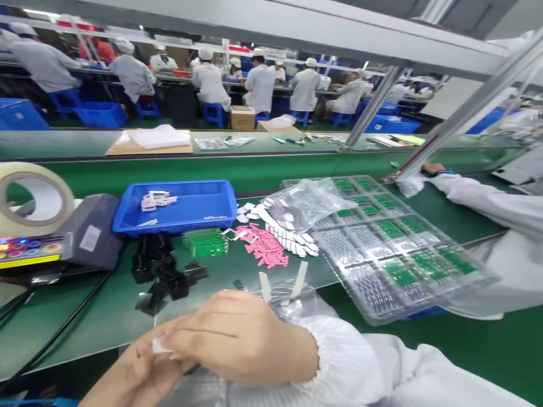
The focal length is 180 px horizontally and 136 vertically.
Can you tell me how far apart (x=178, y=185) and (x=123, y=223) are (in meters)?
0.18

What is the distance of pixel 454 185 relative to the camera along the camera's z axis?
29.00 inches

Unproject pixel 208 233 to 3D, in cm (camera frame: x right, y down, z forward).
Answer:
(-15.1, 9.4, 41.6)

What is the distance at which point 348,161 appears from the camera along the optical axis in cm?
105.1

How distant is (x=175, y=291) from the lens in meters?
0.32

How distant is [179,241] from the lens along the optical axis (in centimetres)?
40.0

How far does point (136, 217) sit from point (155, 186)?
118 mm

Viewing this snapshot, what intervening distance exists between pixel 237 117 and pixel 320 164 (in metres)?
2.73

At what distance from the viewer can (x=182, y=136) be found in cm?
86.5

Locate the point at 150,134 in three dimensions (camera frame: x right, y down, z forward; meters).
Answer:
(-0.587, -0.445, 0.817)

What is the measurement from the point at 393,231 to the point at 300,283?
36.5cm

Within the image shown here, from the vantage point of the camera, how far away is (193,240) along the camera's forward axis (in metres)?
0.40

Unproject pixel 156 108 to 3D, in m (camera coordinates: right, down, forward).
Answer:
(-1.971, -2.171, 2.873)

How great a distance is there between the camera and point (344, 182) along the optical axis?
2.278ft

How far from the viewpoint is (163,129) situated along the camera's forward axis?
89.6cm

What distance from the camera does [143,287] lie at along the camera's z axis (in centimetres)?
32.5
